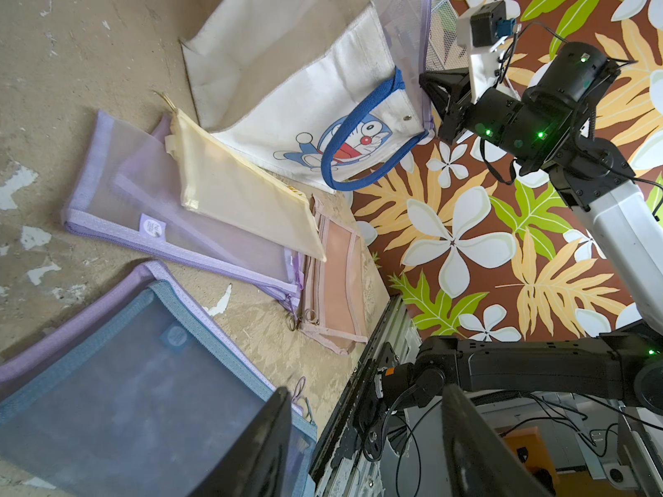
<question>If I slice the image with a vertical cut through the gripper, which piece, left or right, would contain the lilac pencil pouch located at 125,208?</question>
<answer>left</answer>
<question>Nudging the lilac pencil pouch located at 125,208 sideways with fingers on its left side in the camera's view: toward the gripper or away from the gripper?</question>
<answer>toward the gripper</answer>
